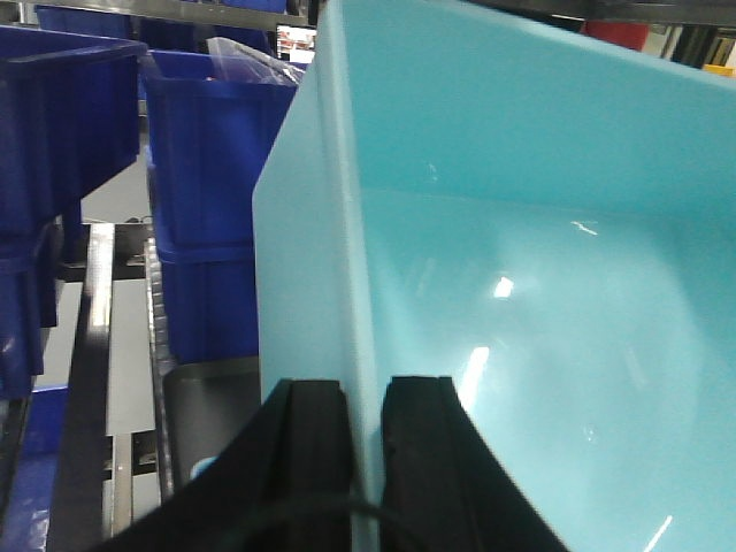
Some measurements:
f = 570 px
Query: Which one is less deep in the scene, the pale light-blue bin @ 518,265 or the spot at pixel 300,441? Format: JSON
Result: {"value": "spot at pixel 300,441"}
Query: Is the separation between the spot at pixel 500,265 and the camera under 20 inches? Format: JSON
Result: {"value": true}
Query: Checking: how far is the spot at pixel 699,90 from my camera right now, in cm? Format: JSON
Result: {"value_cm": 25.8}
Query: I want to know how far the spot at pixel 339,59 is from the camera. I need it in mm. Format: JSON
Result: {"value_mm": 186}
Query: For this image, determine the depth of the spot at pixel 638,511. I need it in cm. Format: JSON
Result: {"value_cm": 23.7}
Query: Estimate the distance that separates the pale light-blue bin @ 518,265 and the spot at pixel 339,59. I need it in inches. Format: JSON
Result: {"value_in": 5.2}
